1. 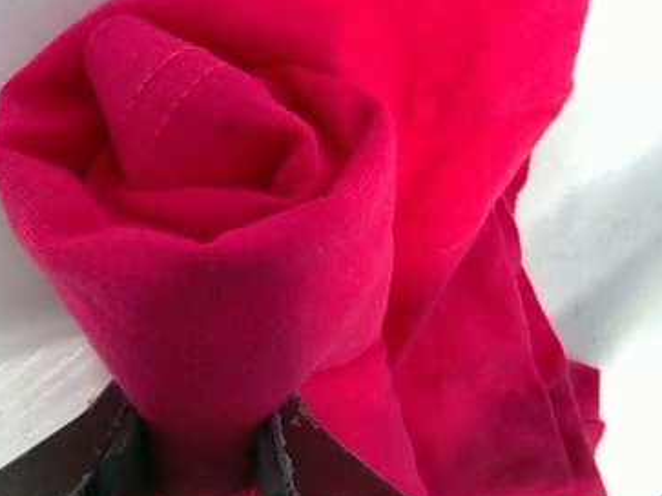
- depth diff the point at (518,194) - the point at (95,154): 0.092 m
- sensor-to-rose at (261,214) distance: 0.125 m
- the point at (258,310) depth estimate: 0.110 m
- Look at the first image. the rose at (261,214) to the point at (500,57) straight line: 0.072 m
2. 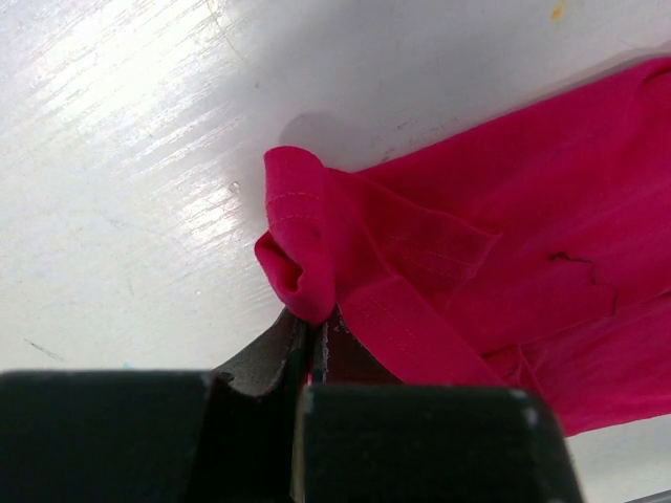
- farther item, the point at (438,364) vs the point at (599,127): the point at (438,364)
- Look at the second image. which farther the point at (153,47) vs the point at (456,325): the point at (456,325)
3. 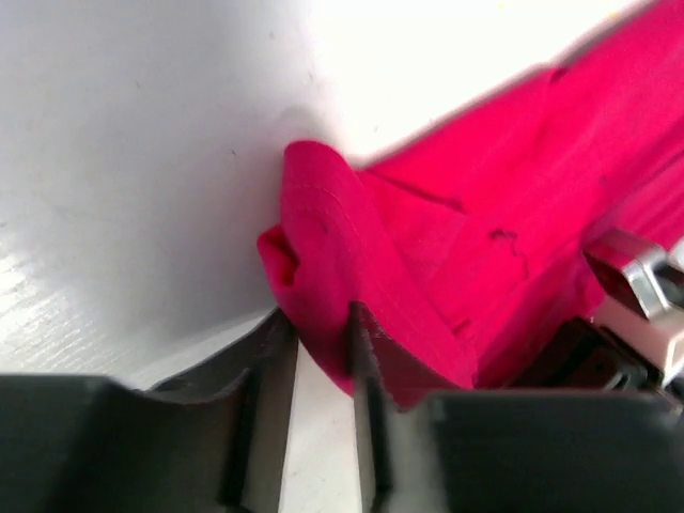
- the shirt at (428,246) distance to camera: 0.172 m
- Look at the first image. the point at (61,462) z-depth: 0.084 m
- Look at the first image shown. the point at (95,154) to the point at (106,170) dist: 0.004 m
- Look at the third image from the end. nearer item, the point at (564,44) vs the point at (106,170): the point at (106,170)
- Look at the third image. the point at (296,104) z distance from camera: 0.120 m
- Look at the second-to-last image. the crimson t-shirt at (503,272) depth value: 0.161 m
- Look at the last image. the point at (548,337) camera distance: 0.285 m
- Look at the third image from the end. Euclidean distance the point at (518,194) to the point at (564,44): 0.058 m
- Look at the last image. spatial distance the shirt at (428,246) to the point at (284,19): 0.100 m
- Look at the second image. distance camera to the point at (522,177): 0.138 m
